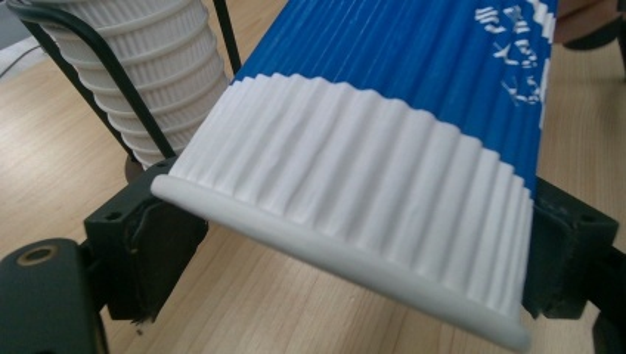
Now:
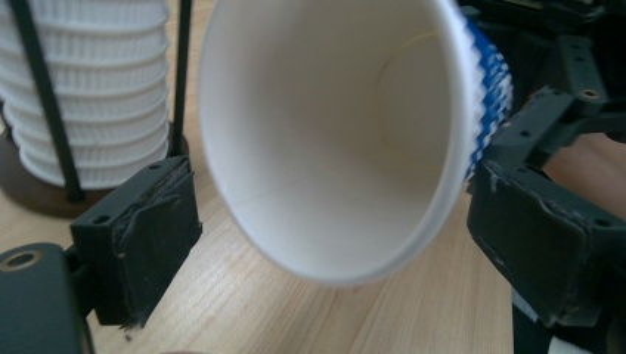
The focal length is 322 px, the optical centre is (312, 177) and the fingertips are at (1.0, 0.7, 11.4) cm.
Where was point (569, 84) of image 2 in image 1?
out of view
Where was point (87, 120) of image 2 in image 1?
[169, 106]
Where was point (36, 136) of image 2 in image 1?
[138, 133]
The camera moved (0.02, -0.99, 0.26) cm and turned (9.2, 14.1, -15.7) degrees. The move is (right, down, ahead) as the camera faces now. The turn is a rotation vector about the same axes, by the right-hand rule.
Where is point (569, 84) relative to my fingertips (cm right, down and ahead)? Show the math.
Same point in image 1: out of view, so can't triangulate
Estimated depth ≈ 11.4 cm
Right of the camera = (x − centre x) × depth ÷ focal length = (569 − 312) × 11.4 ÷ 322 = 9.1 cm
Down from the camera = (y − centre y) × depth ÷ focal length = (84 − 177) × 11.4 ÷ 322 = -3.3 cm
Offset = (right, down, depth) − fingertips = (9.1, -3.3, 11.4) − (1.0, 0.7, 11.4) = (8.1, -4.0, 0.0) cm
Between the fingers? no
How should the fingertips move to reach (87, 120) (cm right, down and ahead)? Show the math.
Same point in image 1: (169, 106)
Lens distortion: small
Corrected for the turn = (169, 106) rotated by (-9.2, -14.1, 15.7) degrees = (90, 101)
Parallax in y = 101 − 120 = -19 px
Pixels from centre = 101 − 177 = -76 px
Depth = (focal length × move down − pixels from centre × move ahead) ÷ parallax = (322 × (-0.99) − (-76) × 0.26) ÷ (-19) = (-318.78 − (-19.76)) ÷ (-19) = -299.02 ÷ (-19) = 15.7 cm
Right of the camera = (x − centre x) × depth ÷ focal length = (87 − 312) × 15.7 ÷ 322 = -11.0 cm
Down from the camera = (y − centre y) × depth ÷ focal length = (120 − 177) × 15.7 ÷ 322 = -2.8 cm
Offset = (right, down, depth) − fingertips = (-11.0, -2.8, 15.7) − (1.0, 0.7, 11.4) = (-12.0, -3.5, 4.3) cm
Between the fingers? no
